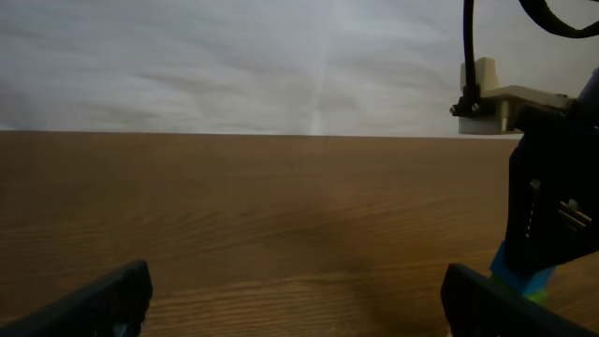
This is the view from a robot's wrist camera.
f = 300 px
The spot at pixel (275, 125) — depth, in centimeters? Its depth is about 66.1 cm.
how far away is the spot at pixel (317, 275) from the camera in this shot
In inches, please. Close to 13.3 in.
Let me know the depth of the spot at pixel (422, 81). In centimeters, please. It's 70.2 cm away.
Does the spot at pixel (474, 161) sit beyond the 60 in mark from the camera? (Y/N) N
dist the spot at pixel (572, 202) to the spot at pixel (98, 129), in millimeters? It's about 659 mm.
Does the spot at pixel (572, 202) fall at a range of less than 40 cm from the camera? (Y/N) Y
